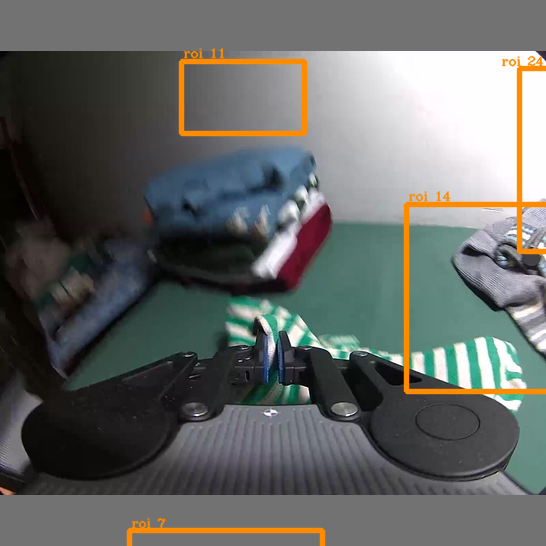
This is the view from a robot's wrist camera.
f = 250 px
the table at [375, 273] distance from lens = 0.312 m
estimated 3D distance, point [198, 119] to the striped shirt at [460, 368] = 0.587 m
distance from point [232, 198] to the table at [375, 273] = 0.202 m
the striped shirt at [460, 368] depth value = 0.150 m
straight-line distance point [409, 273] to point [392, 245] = 0.070 m
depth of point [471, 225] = 0.322 m
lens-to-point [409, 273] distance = 0.291 m
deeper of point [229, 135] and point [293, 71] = Point [229, 135]
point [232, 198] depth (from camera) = 0.278 m
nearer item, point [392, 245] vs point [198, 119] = Point [392, 245]
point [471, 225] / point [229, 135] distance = 0.478 m
